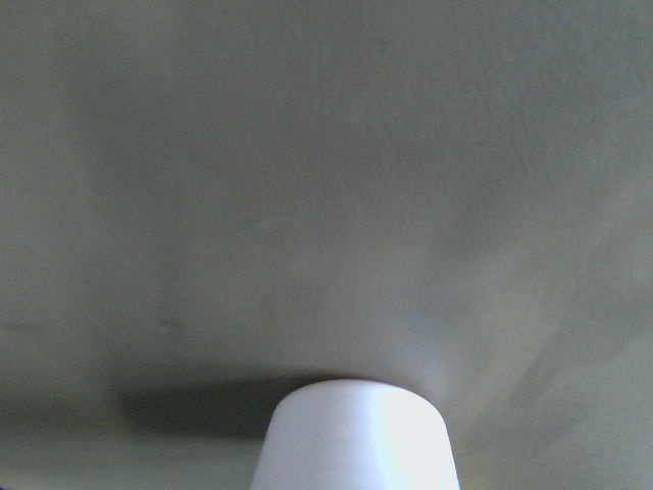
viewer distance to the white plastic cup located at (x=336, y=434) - 13.1 cm
